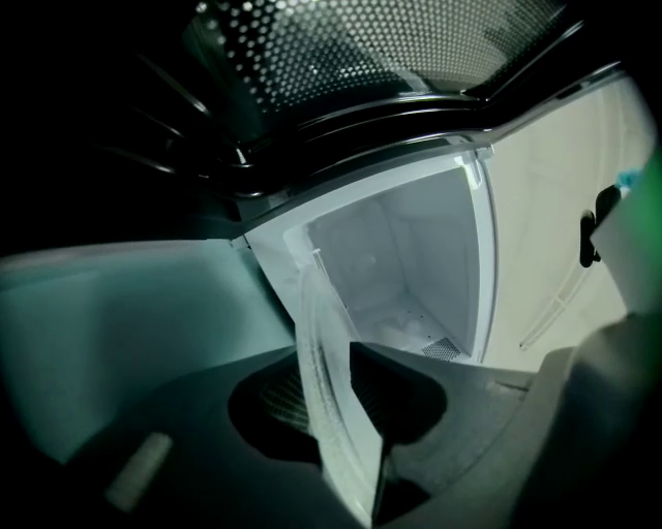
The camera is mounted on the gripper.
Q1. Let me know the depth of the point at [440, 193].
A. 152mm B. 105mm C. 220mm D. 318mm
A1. A

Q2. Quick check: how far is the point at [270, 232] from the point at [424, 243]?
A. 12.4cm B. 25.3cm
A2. B

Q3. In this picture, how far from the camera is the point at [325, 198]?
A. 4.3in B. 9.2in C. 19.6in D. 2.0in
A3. A

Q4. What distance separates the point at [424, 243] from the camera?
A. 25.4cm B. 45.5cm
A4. A

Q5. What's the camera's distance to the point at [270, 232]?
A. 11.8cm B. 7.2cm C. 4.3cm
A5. A

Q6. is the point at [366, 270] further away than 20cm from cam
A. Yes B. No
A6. A

